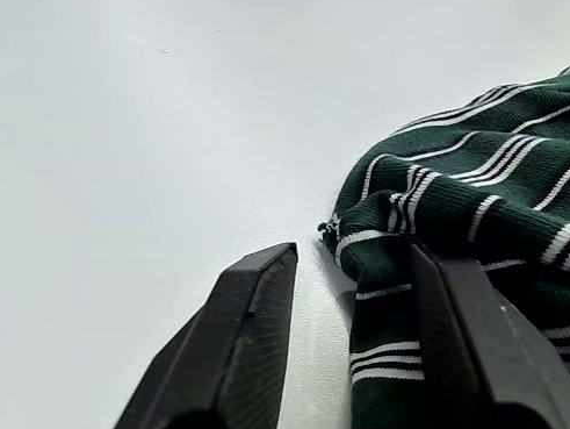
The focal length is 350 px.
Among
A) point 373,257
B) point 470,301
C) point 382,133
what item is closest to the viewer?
point 470,301

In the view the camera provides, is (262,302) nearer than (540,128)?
Yes

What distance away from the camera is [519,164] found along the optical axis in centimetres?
9.9

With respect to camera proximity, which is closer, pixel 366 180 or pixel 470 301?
pixel 470 301

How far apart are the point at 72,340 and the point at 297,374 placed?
0.062 metres

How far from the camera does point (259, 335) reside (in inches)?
2.64

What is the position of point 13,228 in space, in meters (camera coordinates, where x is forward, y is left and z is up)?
(0.116, 0.081, -0.005)

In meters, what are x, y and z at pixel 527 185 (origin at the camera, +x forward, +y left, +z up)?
(0.094, -0.069, 0.008)

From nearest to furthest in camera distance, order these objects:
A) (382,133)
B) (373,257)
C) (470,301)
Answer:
(470,301) < (373,257) < (382,133)

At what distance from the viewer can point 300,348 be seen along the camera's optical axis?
10.2 centimetres

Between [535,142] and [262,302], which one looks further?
[535,142]

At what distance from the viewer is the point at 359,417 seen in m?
0.081

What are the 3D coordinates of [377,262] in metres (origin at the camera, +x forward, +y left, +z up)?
(0.096, -0.026, -0.013)

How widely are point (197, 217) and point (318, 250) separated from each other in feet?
0.140

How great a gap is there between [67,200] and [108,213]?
14 millimetres

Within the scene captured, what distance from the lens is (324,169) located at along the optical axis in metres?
0.143

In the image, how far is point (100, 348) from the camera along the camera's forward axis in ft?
0.326

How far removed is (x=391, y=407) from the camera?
78mm

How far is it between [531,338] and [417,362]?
34mm

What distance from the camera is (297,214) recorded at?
0.130 m

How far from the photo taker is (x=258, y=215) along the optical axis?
0.416 feet

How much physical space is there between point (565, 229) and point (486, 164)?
0.044m

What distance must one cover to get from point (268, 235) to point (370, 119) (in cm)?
8.1
